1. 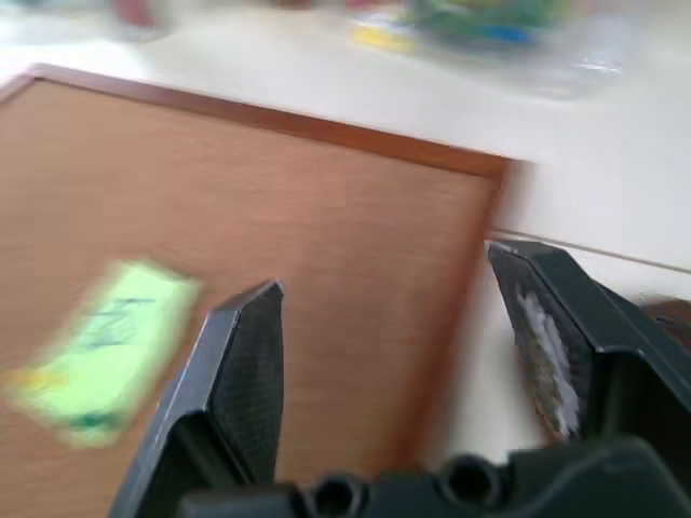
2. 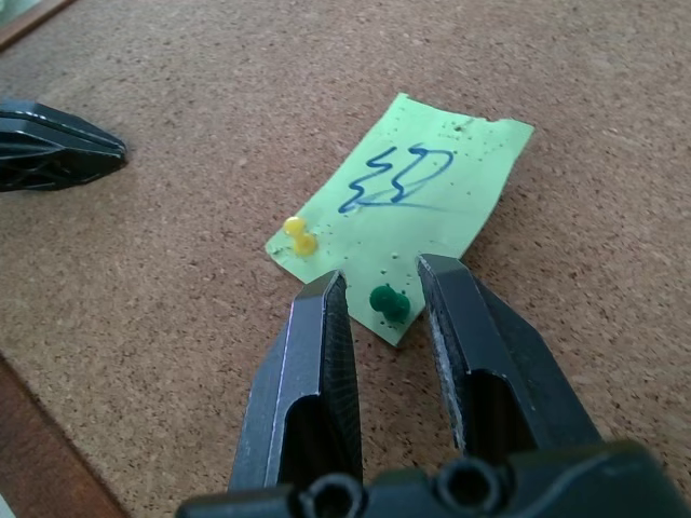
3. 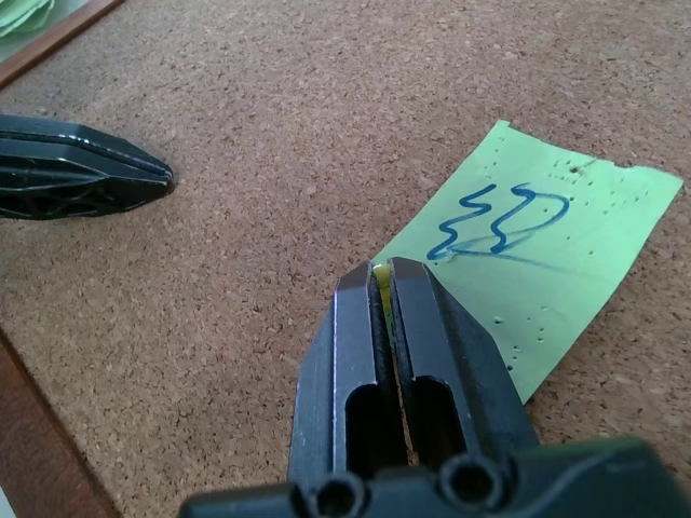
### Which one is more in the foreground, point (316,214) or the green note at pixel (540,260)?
the green note at pixel (540,260)

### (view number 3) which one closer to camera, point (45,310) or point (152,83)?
point (45,310)

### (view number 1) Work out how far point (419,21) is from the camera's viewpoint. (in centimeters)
29.5 centimetres

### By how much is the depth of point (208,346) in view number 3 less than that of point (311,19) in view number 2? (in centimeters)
8.0 centimetres

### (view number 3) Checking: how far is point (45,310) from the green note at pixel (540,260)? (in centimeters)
15.0 centimetres

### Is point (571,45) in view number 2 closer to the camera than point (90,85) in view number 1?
yes

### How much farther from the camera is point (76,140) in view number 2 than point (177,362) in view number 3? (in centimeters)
3.7 centimetres

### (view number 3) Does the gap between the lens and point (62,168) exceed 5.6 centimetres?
yes

